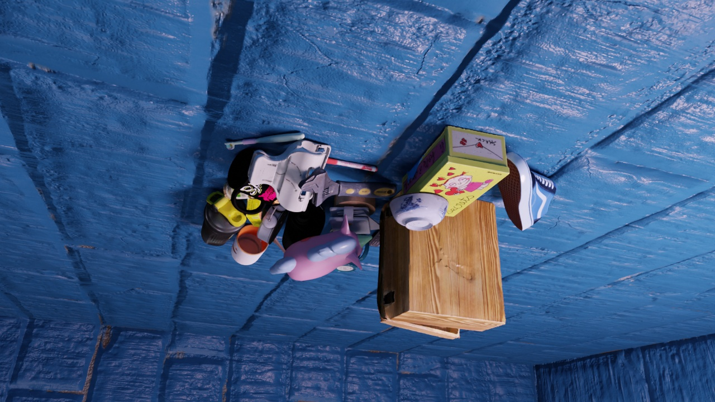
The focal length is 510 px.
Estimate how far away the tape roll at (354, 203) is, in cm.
115.1
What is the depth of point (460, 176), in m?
0.927
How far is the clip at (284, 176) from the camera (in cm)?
92.0
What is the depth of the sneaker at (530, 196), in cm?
100.6
